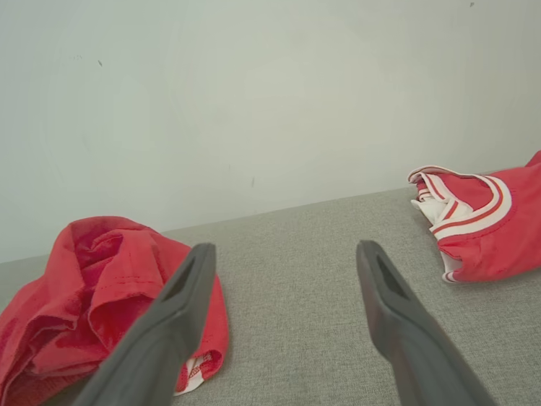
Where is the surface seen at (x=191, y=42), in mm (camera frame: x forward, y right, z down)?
(573, -120, -246)

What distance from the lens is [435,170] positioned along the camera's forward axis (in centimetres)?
38.0

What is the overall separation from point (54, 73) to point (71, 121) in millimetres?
77

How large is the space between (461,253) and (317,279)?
4.56 inches

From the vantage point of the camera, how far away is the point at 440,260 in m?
0.28

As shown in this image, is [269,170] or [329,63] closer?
[329,63]

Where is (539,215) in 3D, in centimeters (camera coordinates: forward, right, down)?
(25.0, 20.7, 0.8)

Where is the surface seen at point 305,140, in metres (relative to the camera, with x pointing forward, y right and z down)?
(0.602, 0.060, -0.106)

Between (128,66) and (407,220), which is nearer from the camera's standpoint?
(407,220)

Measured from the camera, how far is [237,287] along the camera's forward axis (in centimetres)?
31.4

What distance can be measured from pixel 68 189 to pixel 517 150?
0.80 m

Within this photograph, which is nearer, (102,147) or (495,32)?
(495,32)

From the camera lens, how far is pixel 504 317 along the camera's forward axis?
21.2 cm

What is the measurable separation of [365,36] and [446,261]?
40.8 centimetres

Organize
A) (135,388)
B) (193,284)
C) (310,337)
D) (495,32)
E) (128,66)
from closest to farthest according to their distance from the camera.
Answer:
1. (135,388)
2. (193,284)
3. (310,337)
4. (495,32)
5. (128,66)

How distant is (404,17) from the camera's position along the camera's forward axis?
52.5cm

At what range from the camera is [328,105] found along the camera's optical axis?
579mm

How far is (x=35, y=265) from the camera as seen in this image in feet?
1.66

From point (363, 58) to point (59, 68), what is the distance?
0.49 meters

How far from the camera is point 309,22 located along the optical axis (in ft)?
1.78

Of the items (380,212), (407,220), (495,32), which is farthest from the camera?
(495,32)

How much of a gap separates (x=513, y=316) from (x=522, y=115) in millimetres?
471

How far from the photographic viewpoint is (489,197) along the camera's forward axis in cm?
29.3
